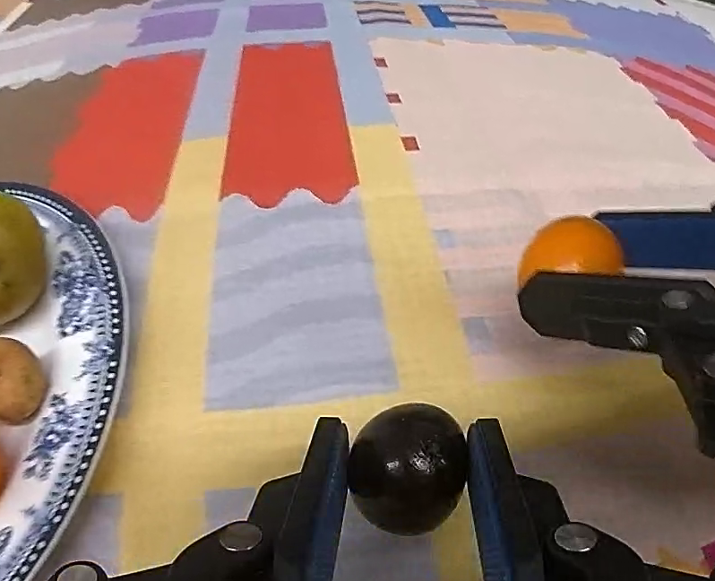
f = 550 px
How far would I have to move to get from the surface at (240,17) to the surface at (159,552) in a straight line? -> 0.384m
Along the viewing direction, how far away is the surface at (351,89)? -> 0.301m
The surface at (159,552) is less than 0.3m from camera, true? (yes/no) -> yes
